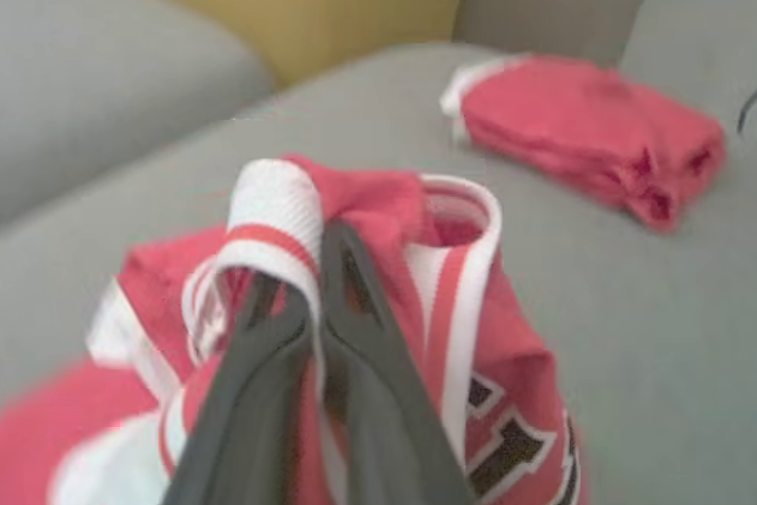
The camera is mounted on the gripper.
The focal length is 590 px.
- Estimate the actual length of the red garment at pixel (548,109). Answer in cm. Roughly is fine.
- Probably 18 cm.
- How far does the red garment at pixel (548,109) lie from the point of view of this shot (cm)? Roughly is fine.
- 40 cm, roughly.
